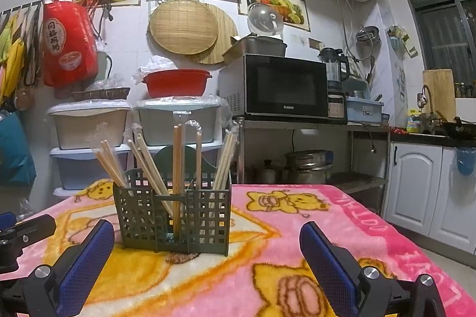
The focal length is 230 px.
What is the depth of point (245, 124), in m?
0.879
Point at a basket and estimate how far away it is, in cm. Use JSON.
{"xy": [145, 224], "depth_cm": 33.3}
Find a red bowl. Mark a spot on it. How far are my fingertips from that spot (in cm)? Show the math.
Where the fingertips would meet: pixel (208, 223), depth: about 12.9 cm
Red bowl: pixel (168, 82), depth: about 86.4 cm
Ahead = object depth - fingertip depth = 86.4 - 12.9 = 73.5 cm
Right of the fingertips: about -15.3 cm
Down from the fingertips: about -34.3 cm
Straight-line distance = sqrt(ahead^2 + right^2 + down^2) = sqrt(73.5^2 + (-15.3)^2 + (-34.3)^2) = 82.5 cm
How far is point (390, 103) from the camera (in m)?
1.387
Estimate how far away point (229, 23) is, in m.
1.180
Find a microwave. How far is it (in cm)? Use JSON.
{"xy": [260, 85], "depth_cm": 89.8}
